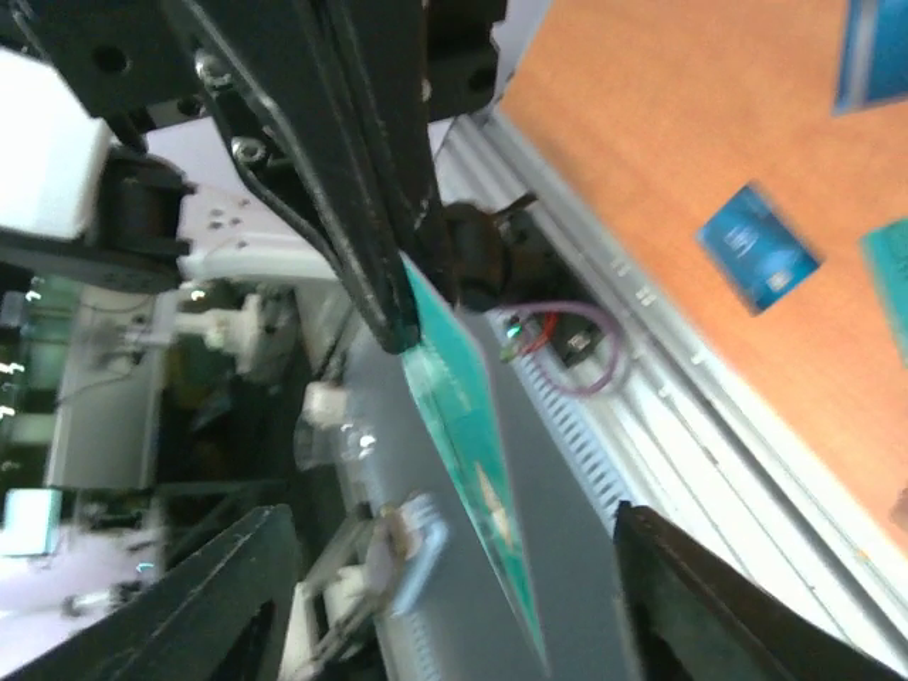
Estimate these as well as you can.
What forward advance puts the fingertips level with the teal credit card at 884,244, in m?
0.250
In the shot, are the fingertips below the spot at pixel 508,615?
no
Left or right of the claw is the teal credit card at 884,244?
right
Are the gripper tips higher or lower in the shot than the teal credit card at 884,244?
lower
